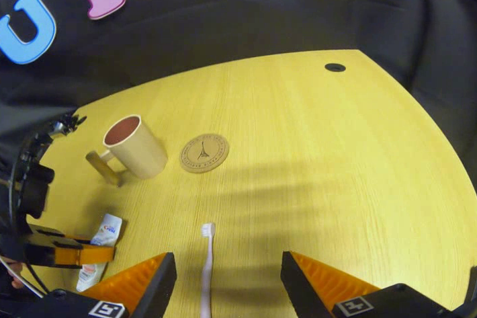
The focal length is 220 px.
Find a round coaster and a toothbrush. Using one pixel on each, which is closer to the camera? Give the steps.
Round coaster: pixel (205, 149), depth ≈ 36.7 cm
Toothbrush: pixel (208, 225), depth ≈ 26.6 cm
Compare the depths: 26.6 < 36.7
Answer: toothbrush
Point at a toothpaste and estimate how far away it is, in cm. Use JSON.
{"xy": [92, 270], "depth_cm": 23.9}
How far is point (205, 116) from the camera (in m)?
0.44
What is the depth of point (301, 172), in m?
0.28
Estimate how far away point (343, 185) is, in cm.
24.8
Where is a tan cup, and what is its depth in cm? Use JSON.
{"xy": [131, 144], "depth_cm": 30.1}
